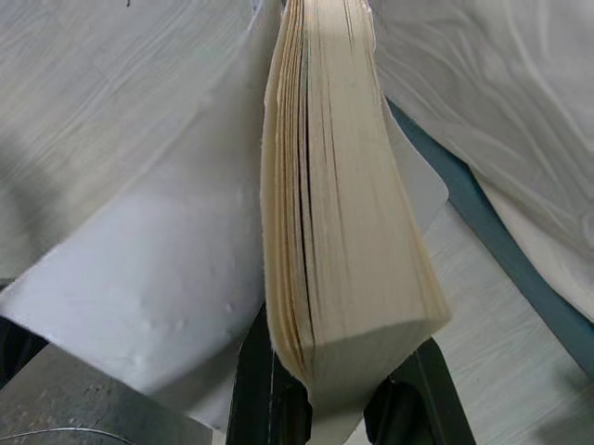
Query: How far is the surface at column 167, row 47 beyond the surface at column 290, row 388 as seen from the camera, in cm? Digits only.
Result: 55.1
Query: Quick one: depth of the surface at column 113, row 324, in cm? Digits only.
Result: 7.2
Query: Find the thick paperback book. Give the pixel, then the depth in cm.
Result: column 340, row 213, 6.4 cm
